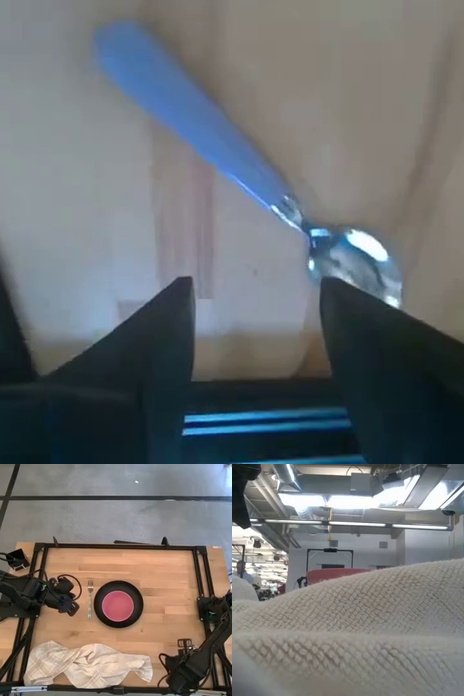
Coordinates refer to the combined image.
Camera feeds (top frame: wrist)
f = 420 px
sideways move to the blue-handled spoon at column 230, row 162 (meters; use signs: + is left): 0.006
